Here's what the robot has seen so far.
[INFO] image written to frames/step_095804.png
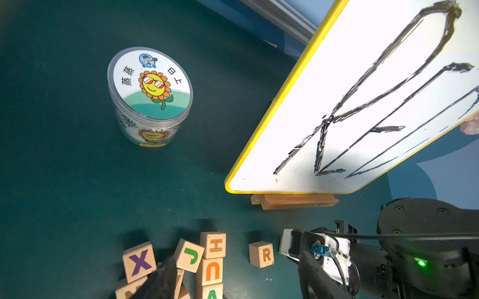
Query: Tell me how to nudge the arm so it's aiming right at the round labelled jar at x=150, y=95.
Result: 8.9 cm to the left / 6.7 cm up
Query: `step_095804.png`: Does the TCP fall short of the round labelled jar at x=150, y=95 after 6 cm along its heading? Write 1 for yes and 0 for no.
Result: 1
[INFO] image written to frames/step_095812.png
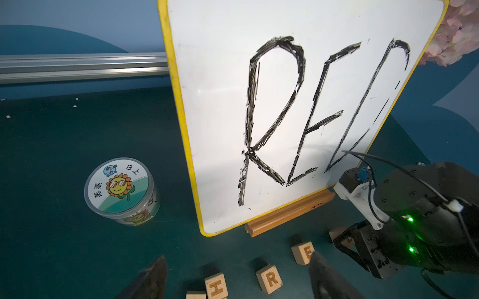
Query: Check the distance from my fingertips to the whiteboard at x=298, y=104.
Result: around 16.4 cm
